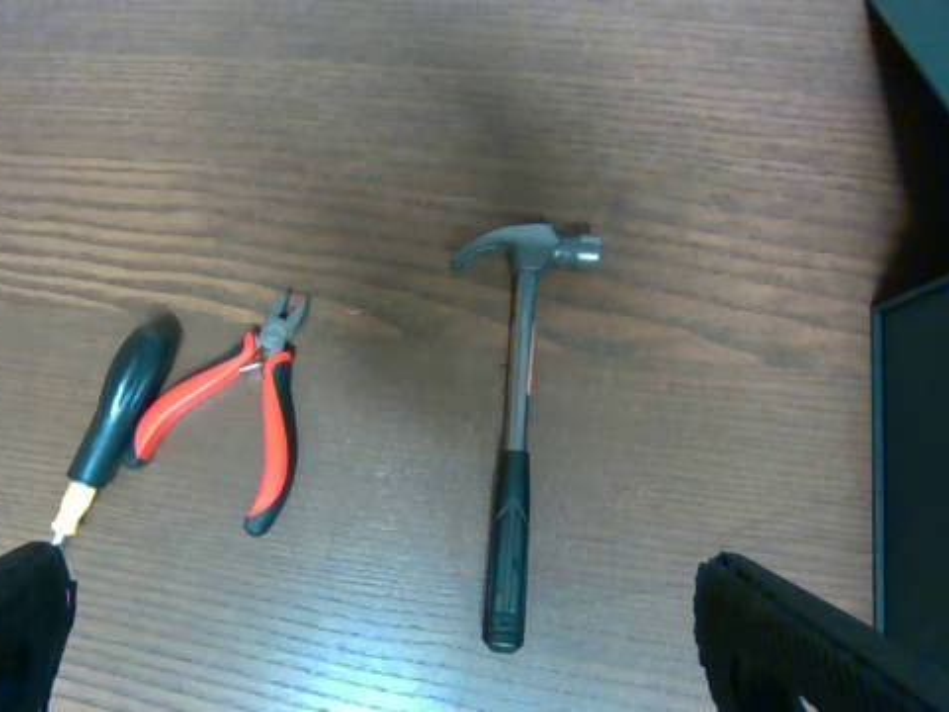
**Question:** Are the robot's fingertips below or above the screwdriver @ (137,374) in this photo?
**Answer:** below

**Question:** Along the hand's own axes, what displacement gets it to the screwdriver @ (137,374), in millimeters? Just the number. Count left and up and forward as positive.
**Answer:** (111, -61, 183)

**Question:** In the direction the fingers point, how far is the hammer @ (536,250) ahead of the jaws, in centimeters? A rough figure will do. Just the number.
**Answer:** 21

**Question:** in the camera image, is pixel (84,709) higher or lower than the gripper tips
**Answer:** lower

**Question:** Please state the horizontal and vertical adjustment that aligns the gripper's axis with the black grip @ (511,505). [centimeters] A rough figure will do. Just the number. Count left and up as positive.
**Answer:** (-5, -10)

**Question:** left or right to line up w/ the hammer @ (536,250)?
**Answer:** right

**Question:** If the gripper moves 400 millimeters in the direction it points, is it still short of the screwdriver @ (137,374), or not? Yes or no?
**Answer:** no

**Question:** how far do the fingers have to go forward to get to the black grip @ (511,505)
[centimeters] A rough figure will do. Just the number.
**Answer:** 14

